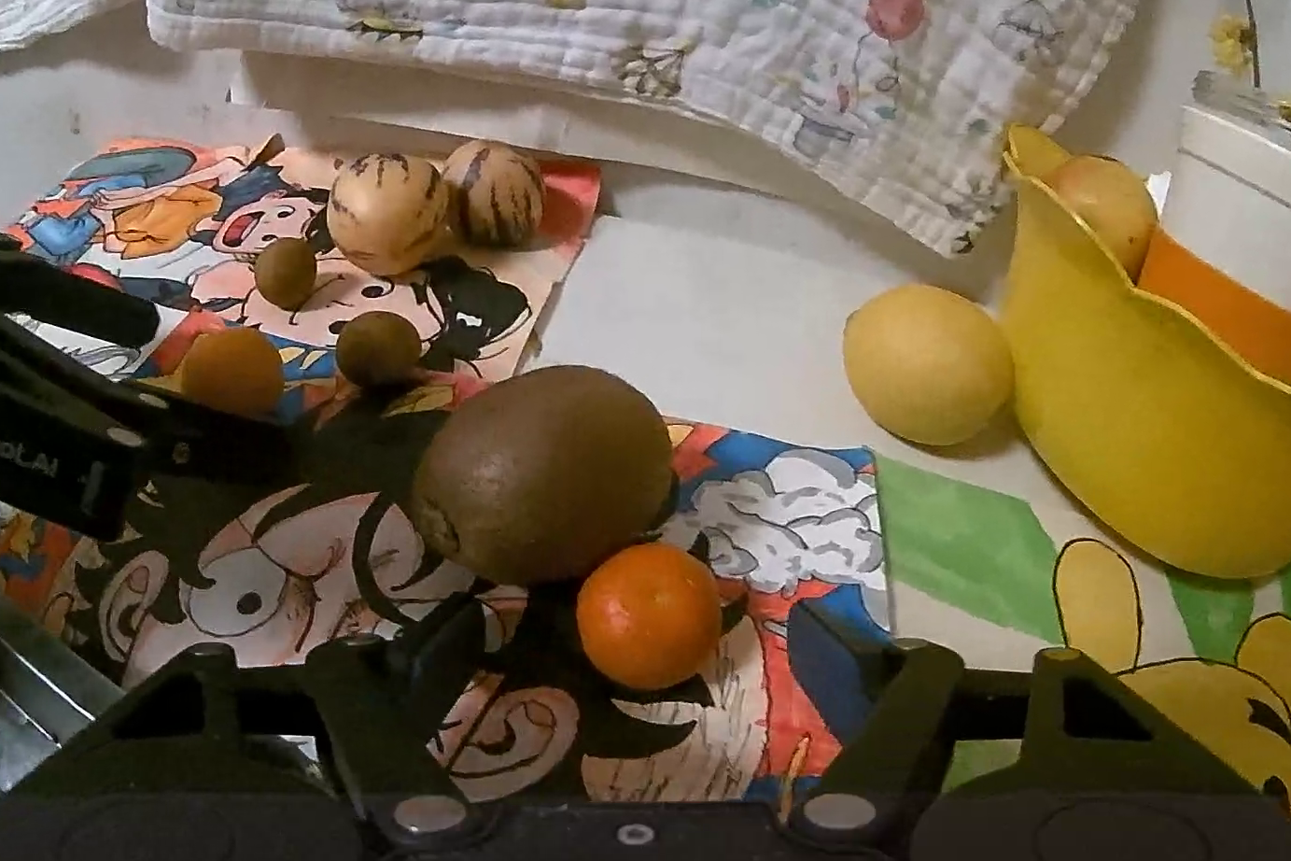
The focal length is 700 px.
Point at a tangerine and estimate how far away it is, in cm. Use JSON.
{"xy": [650, 615], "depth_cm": 14.9}
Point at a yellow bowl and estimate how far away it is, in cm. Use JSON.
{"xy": [1133, 436], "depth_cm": 17.7}
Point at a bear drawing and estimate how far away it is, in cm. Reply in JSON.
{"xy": [1189, 698], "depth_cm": 16.4}
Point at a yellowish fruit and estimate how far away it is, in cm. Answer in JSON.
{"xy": [1105, 207], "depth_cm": 20.6}
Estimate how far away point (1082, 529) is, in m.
0.217
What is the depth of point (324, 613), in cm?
16.0
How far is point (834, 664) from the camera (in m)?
0.109
